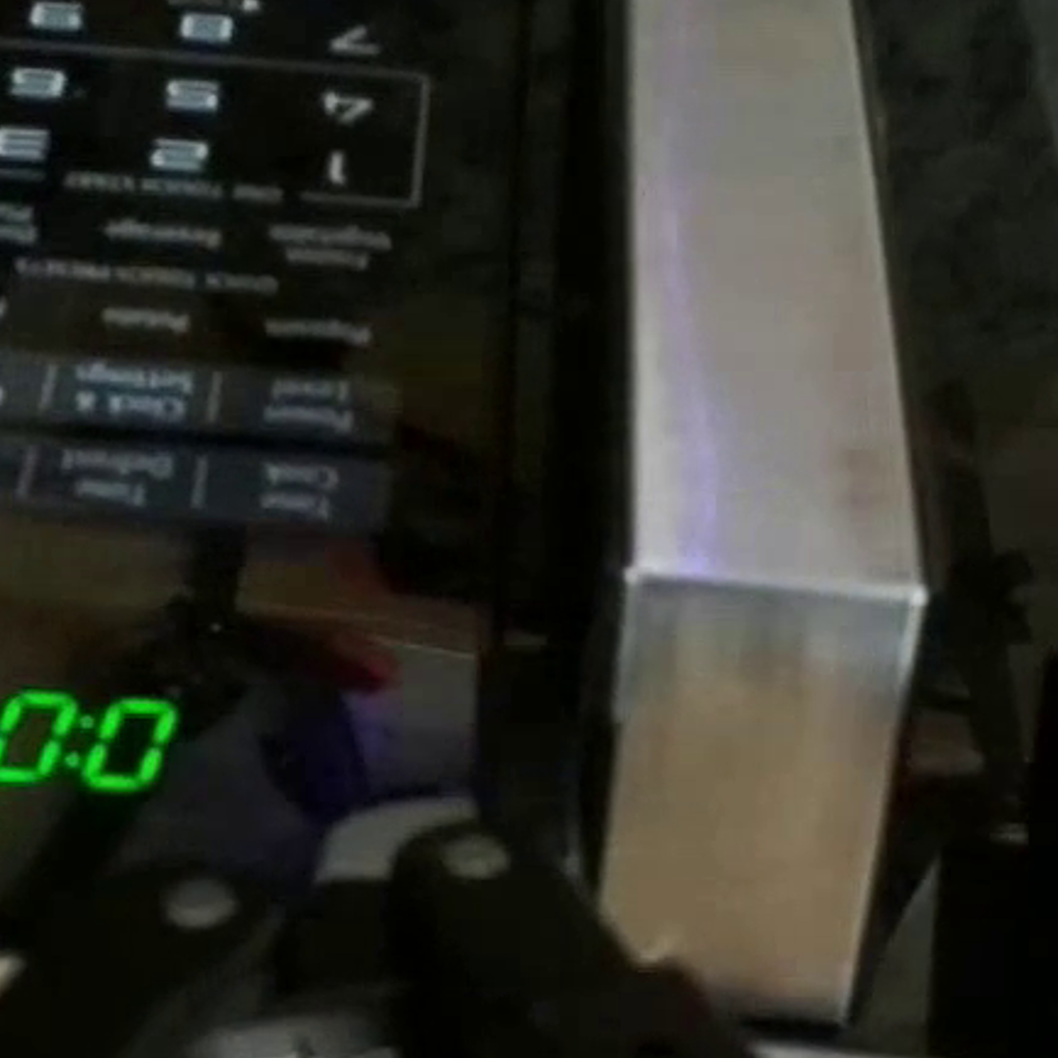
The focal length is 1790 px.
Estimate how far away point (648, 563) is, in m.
0.140
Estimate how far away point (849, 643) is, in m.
0.141
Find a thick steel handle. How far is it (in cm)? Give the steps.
Location: (780, 558)
Endpoints: (628, 361), (897, 363)
Apparent size = sqrt((897 - 628)^2 + (363 - 361)^2) = 269 px
Physical size: about 2.3 cm
Distance from the camera = focal length * physical size / apparent size = 1790 * 2.3 / 269 = 15.3 cm
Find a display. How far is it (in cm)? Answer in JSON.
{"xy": [118, 761], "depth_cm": 17.4}
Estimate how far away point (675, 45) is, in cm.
17.9
